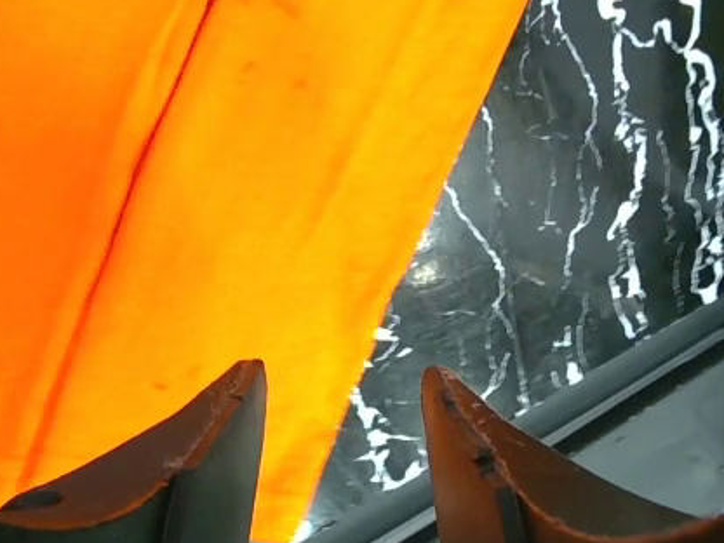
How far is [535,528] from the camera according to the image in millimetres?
64

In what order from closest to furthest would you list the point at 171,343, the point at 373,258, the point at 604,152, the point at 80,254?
the point at 80,254
the point at 171,343
the point at 373,258
the point at 604,152

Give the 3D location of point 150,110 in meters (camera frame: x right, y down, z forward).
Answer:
(-0.066, -0.050, 0.211)

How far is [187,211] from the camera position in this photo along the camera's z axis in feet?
0.735

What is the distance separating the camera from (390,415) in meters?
0.296

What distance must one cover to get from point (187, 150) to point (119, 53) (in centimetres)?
3.5

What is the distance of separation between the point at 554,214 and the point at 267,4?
16.3cm

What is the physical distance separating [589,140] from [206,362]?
19.7 centimetres

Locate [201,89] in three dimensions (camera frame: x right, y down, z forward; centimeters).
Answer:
(-5.1, -5.8, 21.6)

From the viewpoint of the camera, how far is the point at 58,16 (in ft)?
0.631

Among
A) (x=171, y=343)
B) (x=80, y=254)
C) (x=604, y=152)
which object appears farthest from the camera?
(x=604, y=152)

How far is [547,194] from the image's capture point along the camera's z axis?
307 mm

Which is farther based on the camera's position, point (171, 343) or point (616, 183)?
point (616, 183)

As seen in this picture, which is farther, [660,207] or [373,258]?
[660,207]

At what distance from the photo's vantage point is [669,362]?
397 millimetres

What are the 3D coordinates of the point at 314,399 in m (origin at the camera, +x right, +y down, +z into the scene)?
(-0.019, 0.051, 0.269)

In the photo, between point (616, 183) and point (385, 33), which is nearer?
point (385, 33)

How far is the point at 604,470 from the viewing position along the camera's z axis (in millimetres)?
380

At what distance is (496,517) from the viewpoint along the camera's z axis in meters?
0.080

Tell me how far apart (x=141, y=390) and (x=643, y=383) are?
0.942 ft

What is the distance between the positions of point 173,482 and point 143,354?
159 millimetres

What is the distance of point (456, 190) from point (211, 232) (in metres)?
0.106

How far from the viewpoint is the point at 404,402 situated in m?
0.298
